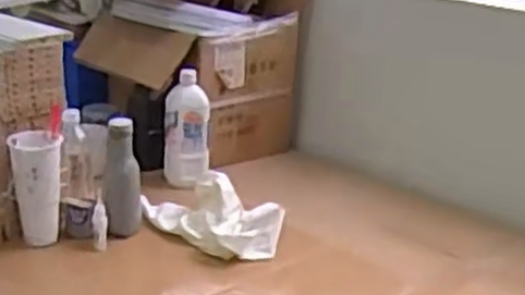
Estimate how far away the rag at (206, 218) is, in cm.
143.2
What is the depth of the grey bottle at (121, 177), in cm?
140.7
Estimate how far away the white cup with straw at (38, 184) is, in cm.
137.8
